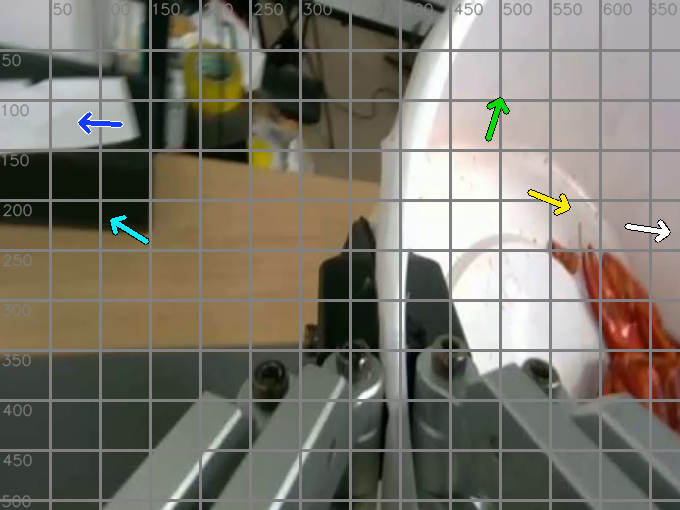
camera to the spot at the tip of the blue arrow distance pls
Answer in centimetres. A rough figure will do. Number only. 44
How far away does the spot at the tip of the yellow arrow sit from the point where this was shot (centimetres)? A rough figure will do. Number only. 23
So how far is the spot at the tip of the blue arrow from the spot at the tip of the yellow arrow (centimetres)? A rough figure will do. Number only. 47
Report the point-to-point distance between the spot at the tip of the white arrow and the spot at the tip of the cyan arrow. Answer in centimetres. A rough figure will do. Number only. 52
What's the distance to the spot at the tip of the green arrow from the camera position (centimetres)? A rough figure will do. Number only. 20
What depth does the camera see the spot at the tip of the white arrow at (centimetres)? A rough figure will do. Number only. 22
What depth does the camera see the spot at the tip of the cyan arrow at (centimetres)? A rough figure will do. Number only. 49
